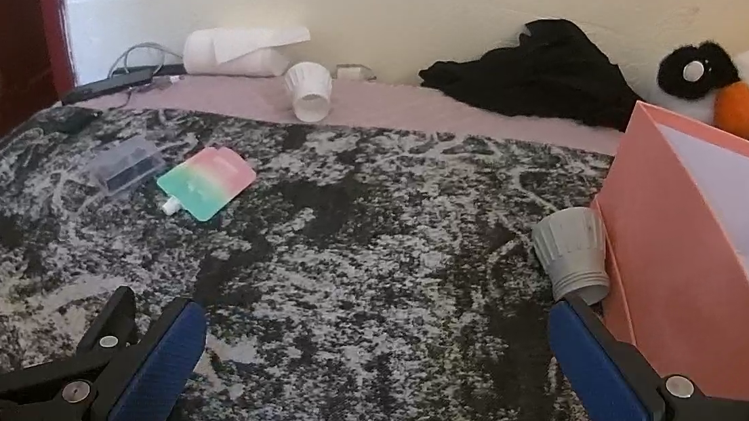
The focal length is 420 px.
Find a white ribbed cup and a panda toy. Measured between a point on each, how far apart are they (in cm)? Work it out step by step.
White ribbed cup: at (309, 89), depth ≈ 46.2 cm
Panda toy: at (719, 82), depth ≈ 43.0 cm
Difference in the image plane ≈ 56.7 cm
Depth difference = 46.2 − 43.0 = 3.2 cm
Total distance = √(difference in the image plane² + depth difference²) = √(56.7² + 3.2²) = 56.8 cm
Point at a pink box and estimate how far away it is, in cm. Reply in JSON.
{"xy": [665, 238], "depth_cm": 20.3}
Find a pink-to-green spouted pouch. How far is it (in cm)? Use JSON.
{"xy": [207, 182], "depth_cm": 35.0}
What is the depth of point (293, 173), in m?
0.385
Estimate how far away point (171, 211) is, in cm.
32.8
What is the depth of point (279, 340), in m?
0.240
